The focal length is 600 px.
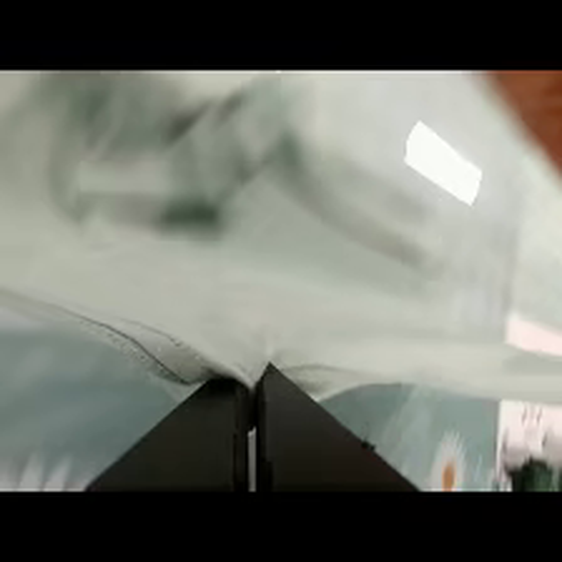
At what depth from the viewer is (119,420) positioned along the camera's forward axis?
16.00 inches

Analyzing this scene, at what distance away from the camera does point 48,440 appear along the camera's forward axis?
1.215 ft

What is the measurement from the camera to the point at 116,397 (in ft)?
1.328

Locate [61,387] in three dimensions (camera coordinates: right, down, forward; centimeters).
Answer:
(-12.5, 6.0, 37.6)

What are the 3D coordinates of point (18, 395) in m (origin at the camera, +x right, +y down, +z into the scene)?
(-0.144, 0.062, 0.357)

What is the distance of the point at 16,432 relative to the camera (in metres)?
0.356

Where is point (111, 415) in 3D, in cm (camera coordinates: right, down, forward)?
(-10.0, 8.3, 40.2)

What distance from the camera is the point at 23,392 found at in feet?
1.178

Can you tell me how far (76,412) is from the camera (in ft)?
1.258

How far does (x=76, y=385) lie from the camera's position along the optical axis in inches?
15.09

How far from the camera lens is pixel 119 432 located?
1.335ft

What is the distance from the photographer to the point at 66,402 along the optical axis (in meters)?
0.378
